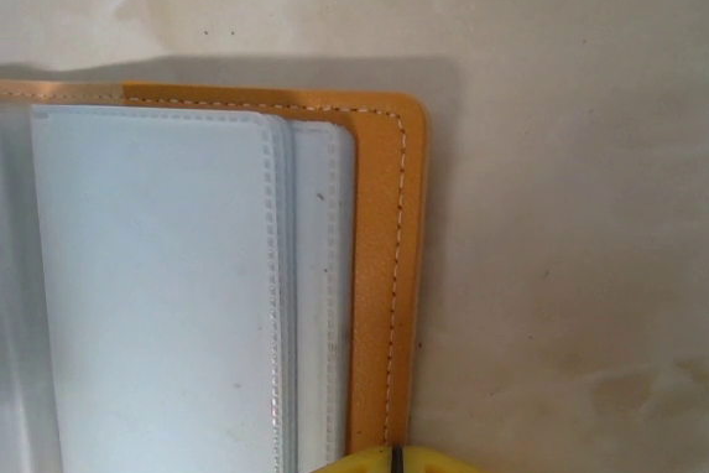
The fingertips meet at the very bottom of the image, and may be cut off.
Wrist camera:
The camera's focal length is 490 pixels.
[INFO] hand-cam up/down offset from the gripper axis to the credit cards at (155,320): Up: 2.8 centimeters
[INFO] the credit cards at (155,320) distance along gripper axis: 1.0 centimeters
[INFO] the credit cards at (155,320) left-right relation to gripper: Left
